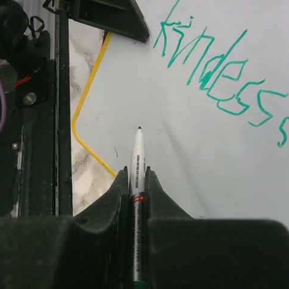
> Compare the point at x=156, y=25 with the slim white marker pen @ x=137, y=158: which one is closer to the camera?
slim white marker pen @ x=137, y=158
> Find the depth of the point at x=286, y=218. [inches]
9.3
> Give me the depth of the point at x=43, y=211. [inches]
15.4
> Which one's nearer, the point at x=175, y=65 or the point at x=62, y=173?
point at x=175, y=65
> What's the range from the camera to the point at x=51, y=275? [inches]
1.2
> What is the distance between the point at x=175, y=65 and the slim white marker pen @ x=137, y=158, measured point to point? [inches]
5.3
> The point at x=226, y=280: less than 2 in from camera?
Yes
